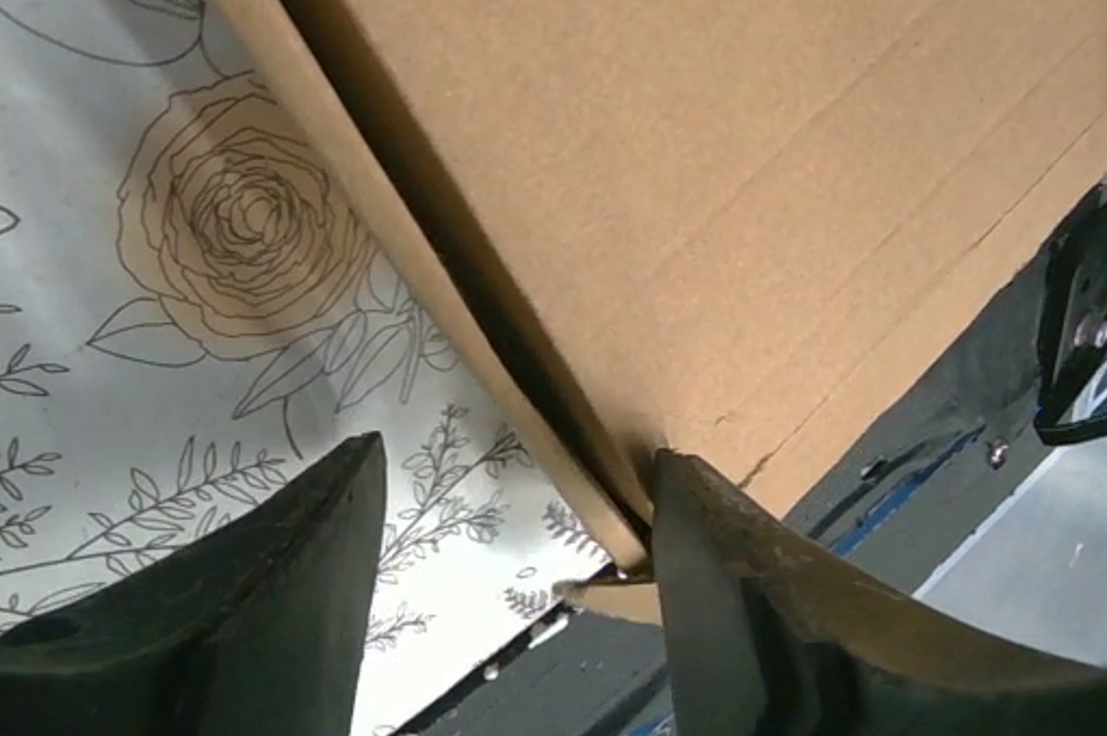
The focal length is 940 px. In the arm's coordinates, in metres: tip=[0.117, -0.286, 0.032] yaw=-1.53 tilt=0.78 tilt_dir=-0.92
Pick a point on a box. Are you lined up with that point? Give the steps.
Box: at (711, 81)
Spot straight below the gripper: (439, 416)
Error right in the image ≈ 0.026 m
Error up in the image ≈ 0.060 m
Image right, in the arm's axes = (cos(yaw), sin(yaw)) = (cos(-1.53), sin(-1.53)) = (0.041, -0.999)
Image up, in the arm's axes = (-sin(yaw), cos(yaw)) = (0.999, 0.041)
Move = error right × image right + error up × image up = 0.026 × (0.041, -0.999) + 0.060 × (0.999, 0.041) = (0.061, -0.024) m
New position = tip + move = (0.117, -0.286) + (0.061, -0.024) = (0.178, -0.310) m
Distance to move = √(0.061² + (-0.024)²) = 0.066 m
Lined up (within 0.02 m)? 0.066 ≥ 0.02, so no
